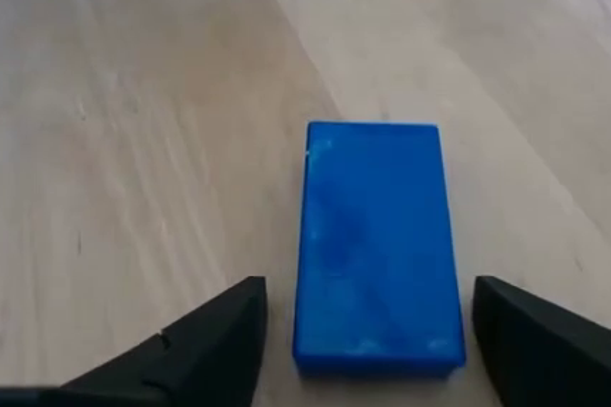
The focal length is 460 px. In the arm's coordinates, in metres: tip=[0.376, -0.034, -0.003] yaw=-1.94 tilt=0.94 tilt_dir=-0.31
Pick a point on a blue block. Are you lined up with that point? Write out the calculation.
Blue block: at (376, 325)
Going straight down, the gripper lands at: (368, 294)
Offset right in the image ≈ 0.001 m
Offset up in the image ≈ -0.011 m
Image right, in the arm's axes = (cos(yaw), sin(yaw)) = (cos(-1.94), sin(-1.94)) = (-0.361, -0.933)
Image up, in the arm's axes = (-sin(yaw), cos(yaw)) = (0.933, -0.361)
Move = offset right × image right + offset up × image up = 0.001 × (-0.361, -0.933) + (-0.011) × (0.933, -0.361) = (-0.011, 0.003) m
Goal = tip + move = (0.376, -0.034) + (-0.011, 0.003) = (0.365, -0.031) m
Length of the move = √((-0.011)² + 0.003²) = 0.011 m
Lined up (within 0.02 m)? 0.011 < 0.02, so yes
